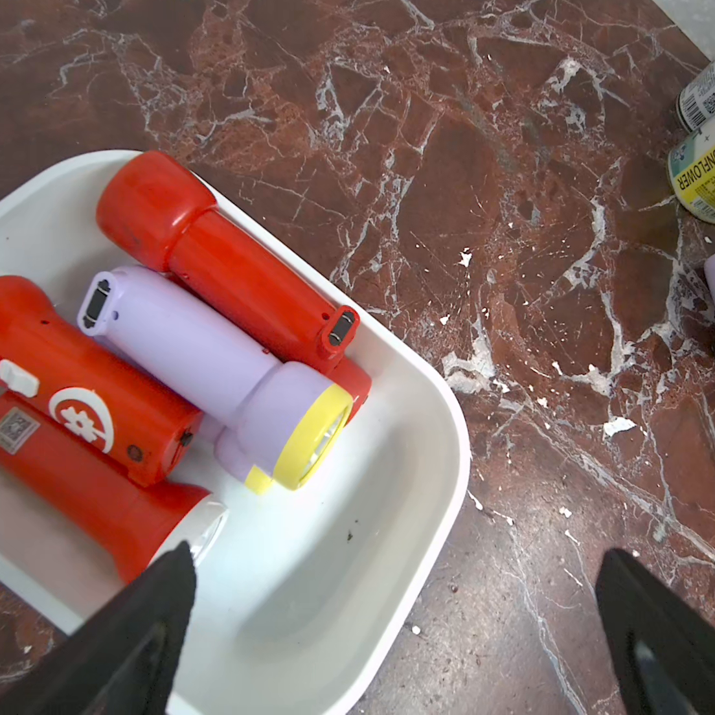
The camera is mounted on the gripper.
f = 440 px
Input: From the camera's perspective on the wrist, up or down to point at the white tray near x=313, y=578?
Output: down
Input: How far does the hand have to reach forward to get level with the white tray near x=313, y=578?
Output: ~9.1 cm
Input: Relative to the hand, does the white tray near x=313, y=578 fall on the left or right?
Output: left
